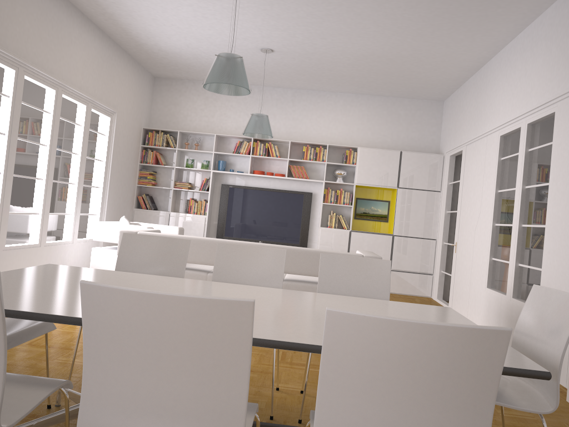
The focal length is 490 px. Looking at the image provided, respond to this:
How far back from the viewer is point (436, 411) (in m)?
1.30

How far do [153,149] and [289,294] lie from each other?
7027 millimetres

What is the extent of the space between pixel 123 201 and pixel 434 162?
536 centimetres

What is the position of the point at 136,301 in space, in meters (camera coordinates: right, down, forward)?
(-0.38, 0.25, 1.28)

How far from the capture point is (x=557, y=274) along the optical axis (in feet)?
14.0

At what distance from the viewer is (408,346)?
1250 millimetres

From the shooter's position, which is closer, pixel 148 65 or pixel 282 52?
pixel 282 52

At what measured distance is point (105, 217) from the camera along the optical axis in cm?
757

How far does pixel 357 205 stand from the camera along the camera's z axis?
886 centimetres

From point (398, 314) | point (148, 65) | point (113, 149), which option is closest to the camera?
point (398, 314)

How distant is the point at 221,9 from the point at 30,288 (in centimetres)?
451

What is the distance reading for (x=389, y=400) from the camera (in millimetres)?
1303

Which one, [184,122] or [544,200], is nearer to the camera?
[544,200]

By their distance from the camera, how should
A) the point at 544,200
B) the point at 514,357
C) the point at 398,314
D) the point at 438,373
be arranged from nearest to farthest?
1. the point at 438,373
2. the point at 514,357
3. the point at 398,314
4. the point at 544,200

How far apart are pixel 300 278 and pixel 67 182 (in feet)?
11.5

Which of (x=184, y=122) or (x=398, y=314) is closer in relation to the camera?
(x=398, y=314)

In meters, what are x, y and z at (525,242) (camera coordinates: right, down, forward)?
(2.48, 0.40, 5.07)

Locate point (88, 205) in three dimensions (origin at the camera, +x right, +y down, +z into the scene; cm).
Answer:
(-285, 3, 714)

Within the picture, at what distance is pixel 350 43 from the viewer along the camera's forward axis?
21.3ft

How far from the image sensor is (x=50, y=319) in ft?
5.73

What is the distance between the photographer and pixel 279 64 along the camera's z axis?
7700 millimetres

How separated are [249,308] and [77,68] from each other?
19.8ft

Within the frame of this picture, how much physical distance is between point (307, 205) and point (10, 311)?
23.7 feet
